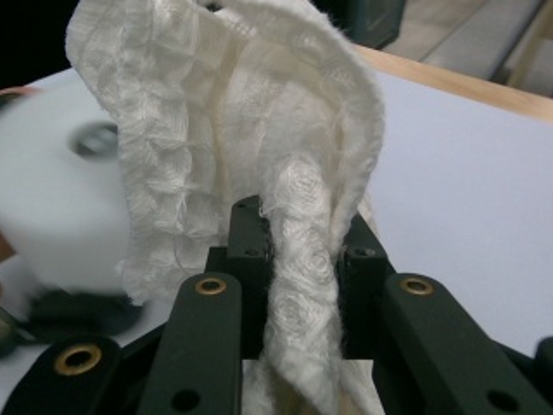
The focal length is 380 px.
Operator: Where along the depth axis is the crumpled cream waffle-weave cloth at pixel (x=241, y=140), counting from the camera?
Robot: 4 inches.
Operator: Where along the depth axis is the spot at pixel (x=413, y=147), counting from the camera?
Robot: 13 inches.
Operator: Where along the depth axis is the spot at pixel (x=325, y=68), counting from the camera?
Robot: 4 inches.
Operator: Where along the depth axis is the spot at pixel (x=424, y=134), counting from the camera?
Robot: 14 inches.
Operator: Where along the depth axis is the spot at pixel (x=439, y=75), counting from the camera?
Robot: 18 inches.
